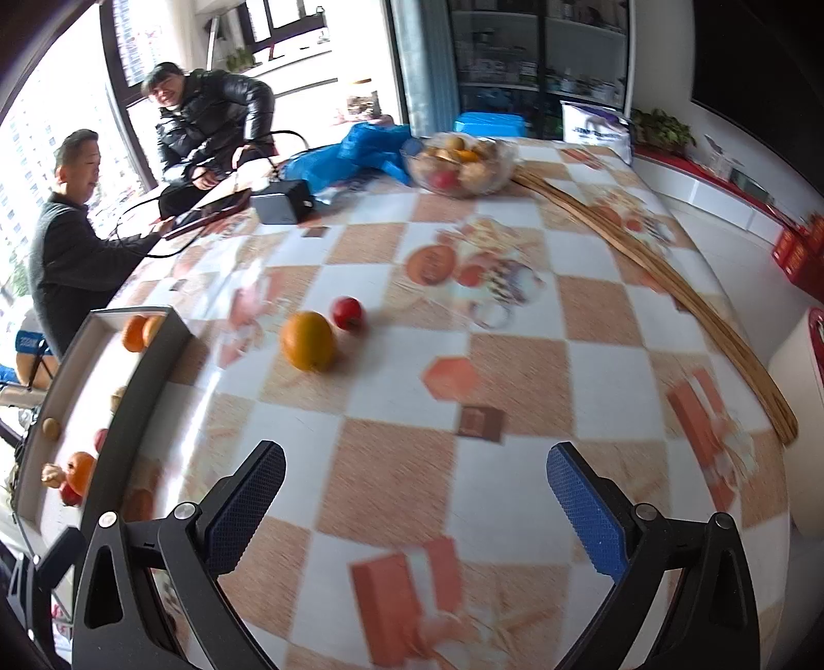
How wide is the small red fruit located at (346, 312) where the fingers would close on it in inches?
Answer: 0.9in
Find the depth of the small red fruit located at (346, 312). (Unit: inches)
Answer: 7.8in
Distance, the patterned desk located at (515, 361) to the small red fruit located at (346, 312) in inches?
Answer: 4.3in
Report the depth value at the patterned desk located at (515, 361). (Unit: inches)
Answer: 7.2in
